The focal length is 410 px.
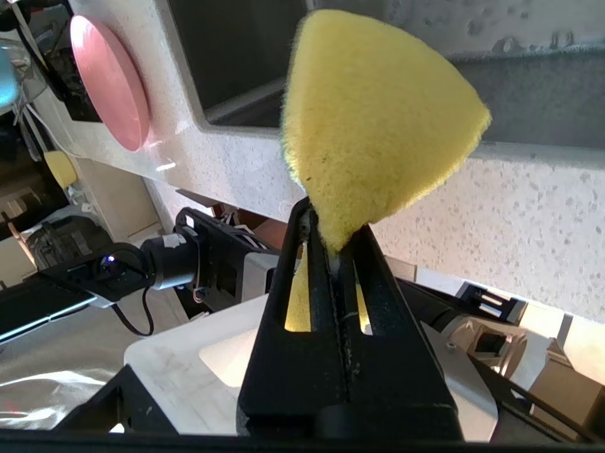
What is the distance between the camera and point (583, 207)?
0.225m

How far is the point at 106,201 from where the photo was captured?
1390 millimetres

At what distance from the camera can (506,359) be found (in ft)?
2.532

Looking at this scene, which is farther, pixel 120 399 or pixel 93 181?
pixel 93 181

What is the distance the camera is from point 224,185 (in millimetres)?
537

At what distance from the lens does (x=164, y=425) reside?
0.297 metres

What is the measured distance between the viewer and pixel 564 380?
1.272 m

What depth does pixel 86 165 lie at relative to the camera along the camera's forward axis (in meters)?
1.315

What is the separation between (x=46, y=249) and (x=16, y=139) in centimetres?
38.2

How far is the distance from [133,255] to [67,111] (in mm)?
621

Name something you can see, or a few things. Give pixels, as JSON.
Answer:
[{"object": "sponge", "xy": [375, 113]}]

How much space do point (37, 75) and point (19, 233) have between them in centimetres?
63.4

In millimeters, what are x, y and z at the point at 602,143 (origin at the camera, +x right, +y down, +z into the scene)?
(165, -46, 229)

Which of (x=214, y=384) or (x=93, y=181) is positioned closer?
(x=214, y=384)

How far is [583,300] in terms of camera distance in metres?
0.249

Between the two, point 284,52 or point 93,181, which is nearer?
point 284,52

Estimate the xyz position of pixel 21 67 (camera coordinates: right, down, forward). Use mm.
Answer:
(-736, -418, 1027)

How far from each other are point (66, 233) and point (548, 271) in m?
1.457
